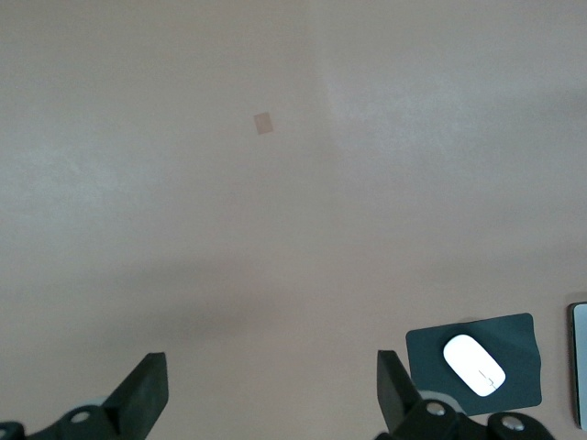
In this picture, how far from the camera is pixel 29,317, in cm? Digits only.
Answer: 56.4
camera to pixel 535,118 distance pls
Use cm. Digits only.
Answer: 53.2
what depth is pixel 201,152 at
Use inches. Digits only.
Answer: 21.1
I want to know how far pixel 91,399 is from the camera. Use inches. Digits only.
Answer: 22.8
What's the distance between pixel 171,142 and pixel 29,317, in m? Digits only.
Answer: 0.364
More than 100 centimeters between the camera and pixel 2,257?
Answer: no
